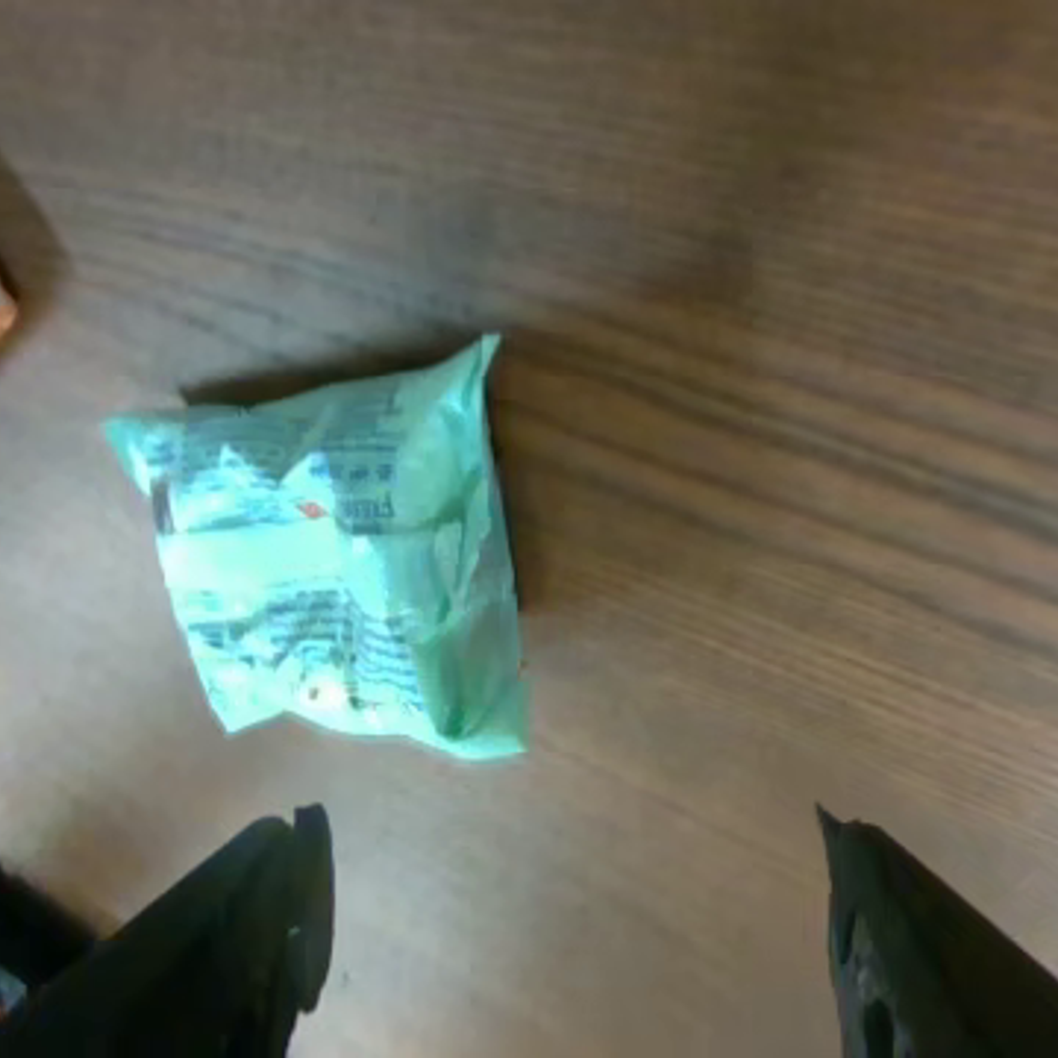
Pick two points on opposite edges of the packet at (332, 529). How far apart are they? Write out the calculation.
Real size ≈ 6.4 cm
Edges: (303, 395), (378, 734)
Size in the image = √((378 - 303)² + (734 - 395)²) = 347 px
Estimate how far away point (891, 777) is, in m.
0.17
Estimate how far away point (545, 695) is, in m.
0.21
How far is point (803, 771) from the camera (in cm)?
18.2
